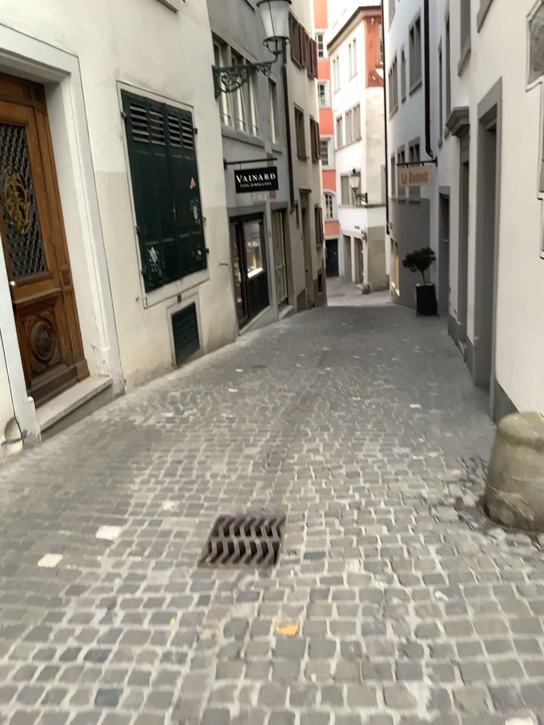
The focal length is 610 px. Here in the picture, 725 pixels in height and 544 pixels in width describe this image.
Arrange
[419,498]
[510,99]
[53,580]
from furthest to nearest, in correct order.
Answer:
[510,99]
[419,498]
[53,580]

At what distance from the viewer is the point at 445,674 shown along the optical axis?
1.99 metres

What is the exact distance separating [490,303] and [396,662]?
2821mm

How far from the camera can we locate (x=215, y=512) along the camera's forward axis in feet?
10.9

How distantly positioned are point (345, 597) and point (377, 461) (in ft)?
4.73

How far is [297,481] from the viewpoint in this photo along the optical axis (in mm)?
3629

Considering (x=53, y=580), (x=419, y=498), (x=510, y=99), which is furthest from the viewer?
(x=510, y=99)

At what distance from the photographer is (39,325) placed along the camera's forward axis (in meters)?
4.98

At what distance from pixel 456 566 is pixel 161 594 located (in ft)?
4.12

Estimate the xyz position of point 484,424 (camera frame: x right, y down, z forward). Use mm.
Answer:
(1509, 460, 4348)

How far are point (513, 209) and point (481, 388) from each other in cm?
168

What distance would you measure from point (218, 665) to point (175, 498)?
1.46 meters

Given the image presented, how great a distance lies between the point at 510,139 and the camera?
3.52 m

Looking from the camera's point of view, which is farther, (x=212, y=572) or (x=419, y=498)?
(x=419, y=498)

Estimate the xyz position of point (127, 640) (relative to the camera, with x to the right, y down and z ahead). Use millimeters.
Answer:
(-553, 1062, 2312)

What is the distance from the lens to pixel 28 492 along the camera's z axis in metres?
3.65

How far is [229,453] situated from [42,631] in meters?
1.94

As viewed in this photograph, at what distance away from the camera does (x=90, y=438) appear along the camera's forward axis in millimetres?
4602

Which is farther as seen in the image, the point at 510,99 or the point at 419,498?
the point at 510,99

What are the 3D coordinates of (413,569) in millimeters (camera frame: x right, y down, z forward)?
(597, 888, 2588)

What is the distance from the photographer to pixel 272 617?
2.37 m

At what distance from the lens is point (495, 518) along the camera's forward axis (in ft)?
9.36

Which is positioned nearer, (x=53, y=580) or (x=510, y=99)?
(x=53, y=580)
